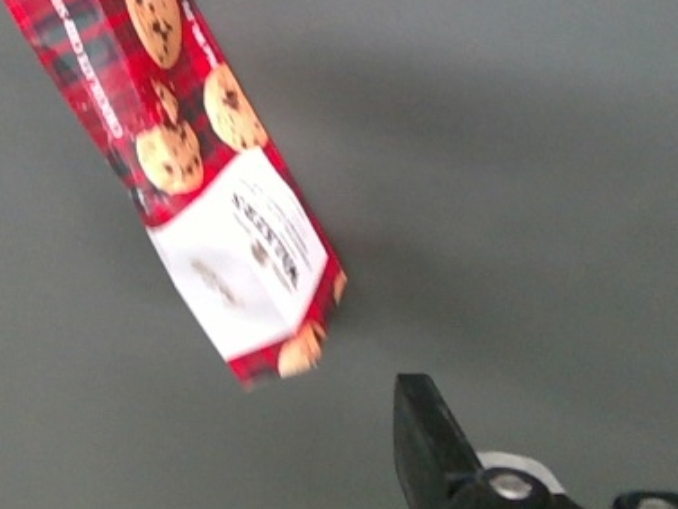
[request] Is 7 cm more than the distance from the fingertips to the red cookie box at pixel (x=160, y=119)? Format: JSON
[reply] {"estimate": false}
